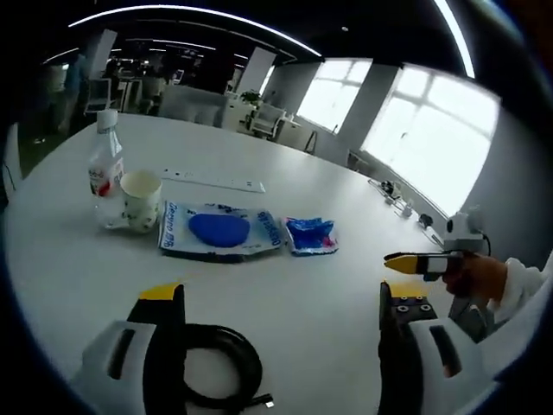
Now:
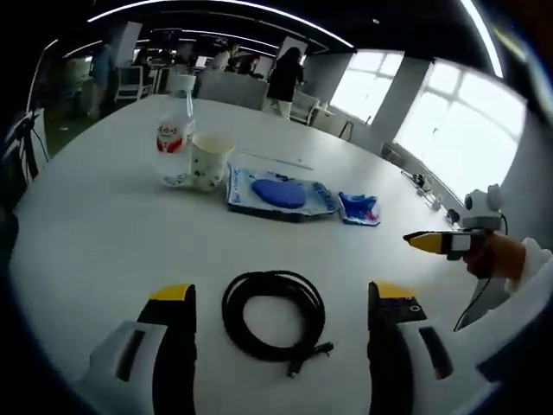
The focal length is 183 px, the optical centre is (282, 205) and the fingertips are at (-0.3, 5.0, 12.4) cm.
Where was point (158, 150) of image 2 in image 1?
[92, 193]
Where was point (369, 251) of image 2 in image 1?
[323, 284]
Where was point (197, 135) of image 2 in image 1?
[125, 176]
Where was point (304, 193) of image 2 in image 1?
[248, 226]
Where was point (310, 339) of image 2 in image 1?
[246, 392]
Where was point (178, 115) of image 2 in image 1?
[104, 156]
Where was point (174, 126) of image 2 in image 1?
[101, 170]
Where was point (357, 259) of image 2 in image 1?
[307, 296]
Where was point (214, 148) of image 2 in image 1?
[139, 191]
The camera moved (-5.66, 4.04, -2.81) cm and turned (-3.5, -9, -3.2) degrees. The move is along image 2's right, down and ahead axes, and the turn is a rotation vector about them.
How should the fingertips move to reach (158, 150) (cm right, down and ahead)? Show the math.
Match in image 1: (92, 193)
Lens distortion: too large to triangulate
Estimated depth ≈ 21.6 cm
Right of the camera ≈ -18.3 cm
Down from the camera ≈ -8.1 cm
From the fingertips = (right, down, depth) − fingertips = (-18.3, -8.1, 21.6) − (-0.3, 5.0, 12.4) = (-18.0, -13.1, 9.2) cm
Would the fingertips close on that exact spot? no
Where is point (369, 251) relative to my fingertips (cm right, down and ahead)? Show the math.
Match in image 1: (323, 284)
Lens distortion: too large to triangulate
Estimated depth ≈ 31.9 cm
Right of the camera ≈ 17.0 cm
Down from the camera ≈ 8.8 cm
From the fingertips = (right, down, depth) − fingertips = (17.0, 8.8, 31.9) − (-0.3, 5.0, 12.4) = (17.3, 3.8, 19.5) cm
Would the fingertips close on that exact spot? no
